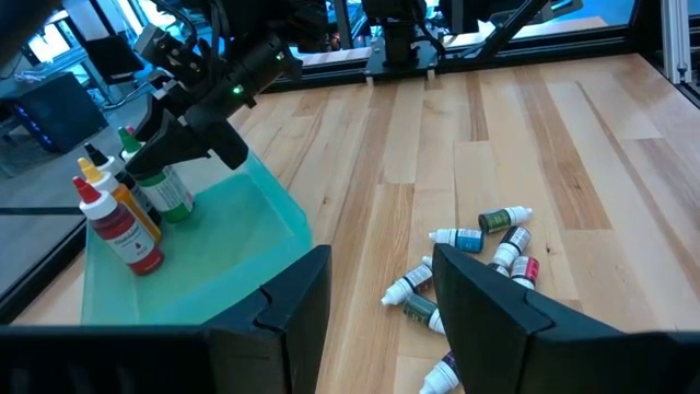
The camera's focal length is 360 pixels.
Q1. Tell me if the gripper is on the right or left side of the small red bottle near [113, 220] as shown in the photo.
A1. right

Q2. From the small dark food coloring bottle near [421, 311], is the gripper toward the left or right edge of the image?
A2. left

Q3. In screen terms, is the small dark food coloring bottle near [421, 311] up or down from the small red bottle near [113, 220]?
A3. down

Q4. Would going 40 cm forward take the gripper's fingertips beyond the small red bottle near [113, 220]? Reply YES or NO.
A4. YES

